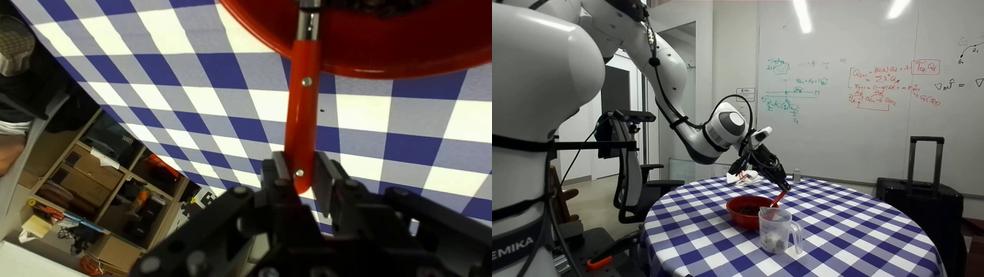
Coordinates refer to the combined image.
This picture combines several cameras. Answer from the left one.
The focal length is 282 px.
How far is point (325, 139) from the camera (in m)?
0.291
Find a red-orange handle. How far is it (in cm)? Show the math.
Location: (303, 104)
Edge pixels: (288, 95), (317, 97)
Apparent span = √((317 - 288)² + (97 - 95)²) = 29 px
True span ≈ 1.6 cm
Depth = focal length · true span / apparent span = 282 · 1.6 / 29 = 15.6 cm
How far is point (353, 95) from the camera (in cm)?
23.1
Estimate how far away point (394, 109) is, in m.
0.227
